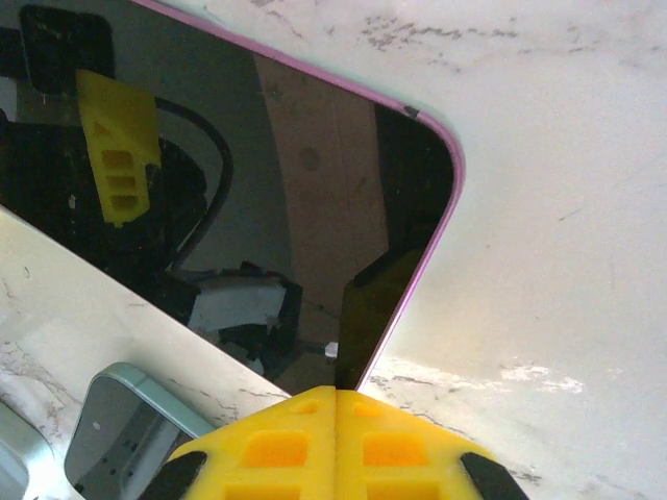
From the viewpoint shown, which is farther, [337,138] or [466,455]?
[337,138]

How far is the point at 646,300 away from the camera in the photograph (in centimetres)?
8.4

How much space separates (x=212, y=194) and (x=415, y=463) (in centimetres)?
7.7

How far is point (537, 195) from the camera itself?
85 millimetres

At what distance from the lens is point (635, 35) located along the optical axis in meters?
0.072

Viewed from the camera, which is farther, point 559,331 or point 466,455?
point 559,331

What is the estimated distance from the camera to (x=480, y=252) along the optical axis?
9.2 cm

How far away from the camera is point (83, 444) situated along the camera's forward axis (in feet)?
0.482

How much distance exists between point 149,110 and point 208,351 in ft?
0.236

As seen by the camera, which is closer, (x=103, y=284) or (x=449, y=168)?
(x=449, y=168)

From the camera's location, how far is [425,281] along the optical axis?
0.323ft

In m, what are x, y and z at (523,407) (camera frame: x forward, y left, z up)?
(0.099, -0.046, -0.038)

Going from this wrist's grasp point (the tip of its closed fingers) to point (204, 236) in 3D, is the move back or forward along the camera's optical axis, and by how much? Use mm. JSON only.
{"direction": "forward", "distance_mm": 17}

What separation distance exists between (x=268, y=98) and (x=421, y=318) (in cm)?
6.4

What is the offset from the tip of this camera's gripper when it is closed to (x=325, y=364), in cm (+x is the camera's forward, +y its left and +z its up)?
(1.5, 0.3, 0.7)

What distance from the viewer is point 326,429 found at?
71mm

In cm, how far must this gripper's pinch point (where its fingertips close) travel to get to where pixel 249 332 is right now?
3.5

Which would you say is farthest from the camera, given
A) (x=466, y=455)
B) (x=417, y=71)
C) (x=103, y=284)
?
(x=103, y=284)

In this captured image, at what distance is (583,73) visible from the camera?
7.7 centimetres

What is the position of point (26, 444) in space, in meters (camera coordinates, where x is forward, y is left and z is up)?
(0.170, 0.128, -0.080)

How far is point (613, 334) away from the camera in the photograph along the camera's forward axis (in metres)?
0.087

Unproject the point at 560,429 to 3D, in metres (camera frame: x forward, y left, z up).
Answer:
(0.097, -0.054, -0.042)

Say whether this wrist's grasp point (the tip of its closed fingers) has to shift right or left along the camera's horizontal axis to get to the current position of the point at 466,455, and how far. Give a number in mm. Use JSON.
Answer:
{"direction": "right", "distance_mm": 20}

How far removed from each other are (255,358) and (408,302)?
0.047m

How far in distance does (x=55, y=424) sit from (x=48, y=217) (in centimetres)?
9.5

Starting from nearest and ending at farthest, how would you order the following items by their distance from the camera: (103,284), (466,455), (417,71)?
1. (466,455)
2. (417,71)
3. (103,284)

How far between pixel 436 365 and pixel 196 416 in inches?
3.13
